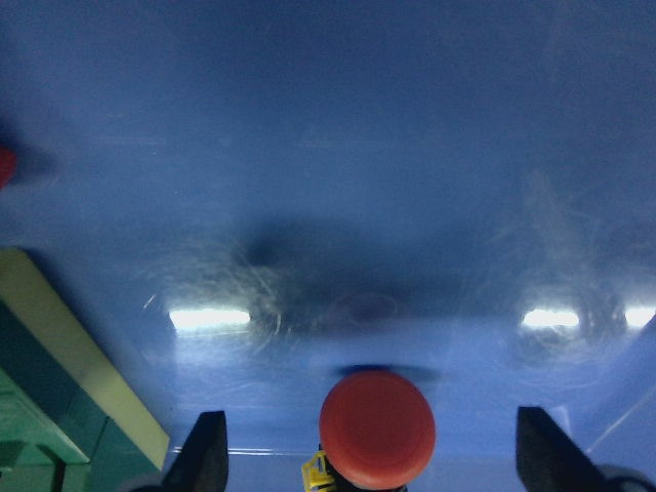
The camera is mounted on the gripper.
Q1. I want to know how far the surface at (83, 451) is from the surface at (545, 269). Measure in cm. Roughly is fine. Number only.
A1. 15

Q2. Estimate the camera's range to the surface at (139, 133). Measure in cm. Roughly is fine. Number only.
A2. 11

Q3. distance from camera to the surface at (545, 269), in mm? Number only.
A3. 135

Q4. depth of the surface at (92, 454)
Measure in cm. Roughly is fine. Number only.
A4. 16

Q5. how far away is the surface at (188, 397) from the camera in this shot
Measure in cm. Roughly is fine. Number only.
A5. 19

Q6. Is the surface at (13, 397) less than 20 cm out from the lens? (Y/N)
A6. Y

